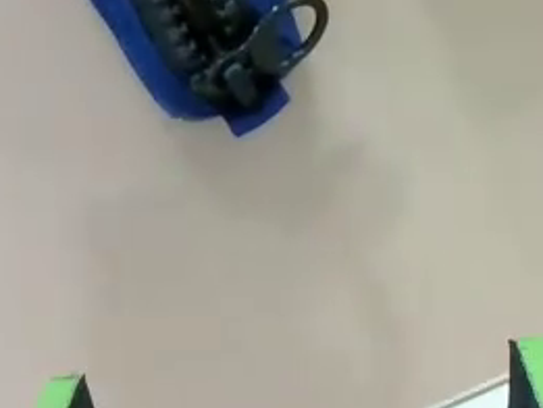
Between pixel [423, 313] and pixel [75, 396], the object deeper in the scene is pixel [423, 313].
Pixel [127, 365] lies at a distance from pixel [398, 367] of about 15.2 centimetres.
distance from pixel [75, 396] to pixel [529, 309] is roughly 33.5 centimetres
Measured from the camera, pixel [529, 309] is 41.0 centimetres away.
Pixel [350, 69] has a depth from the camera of 38.5 centimetres.
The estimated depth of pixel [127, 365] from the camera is 41.3 centimetres.
